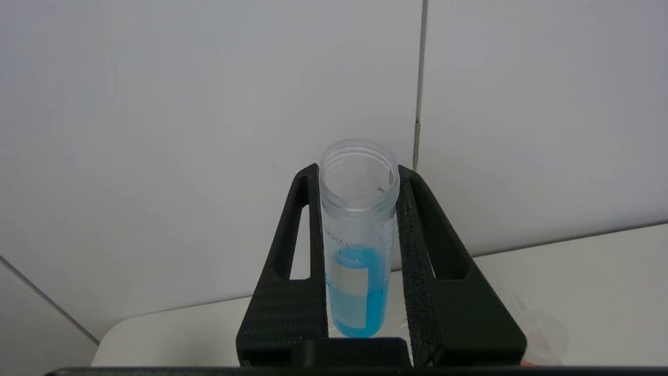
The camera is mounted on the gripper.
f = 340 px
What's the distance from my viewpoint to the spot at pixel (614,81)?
29.8 cm
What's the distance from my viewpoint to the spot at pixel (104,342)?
39.4 cm
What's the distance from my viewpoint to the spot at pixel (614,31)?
27.4 cm
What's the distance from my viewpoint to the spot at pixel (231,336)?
39.0 cm
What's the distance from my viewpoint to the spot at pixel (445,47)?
25.9 cm
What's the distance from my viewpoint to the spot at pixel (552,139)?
32.8 cm
